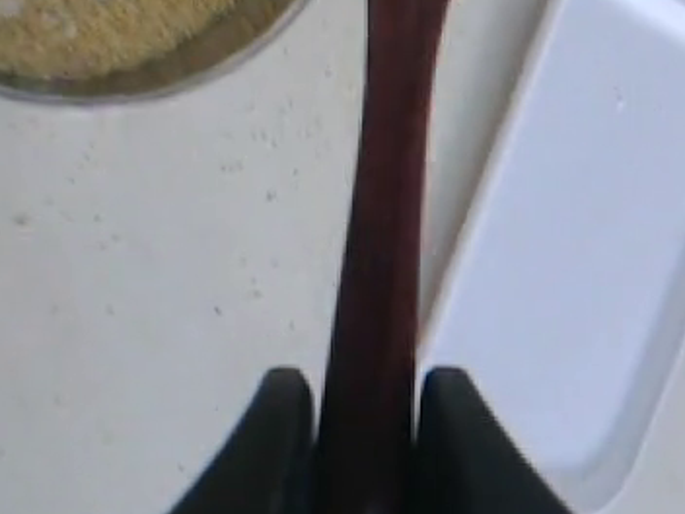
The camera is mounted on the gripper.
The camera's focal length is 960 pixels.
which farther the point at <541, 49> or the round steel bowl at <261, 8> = point at <541, 49>
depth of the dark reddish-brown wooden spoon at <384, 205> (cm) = 11
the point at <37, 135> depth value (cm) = 28
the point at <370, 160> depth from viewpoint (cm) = 11
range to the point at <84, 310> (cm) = 30
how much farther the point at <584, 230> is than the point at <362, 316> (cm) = 34
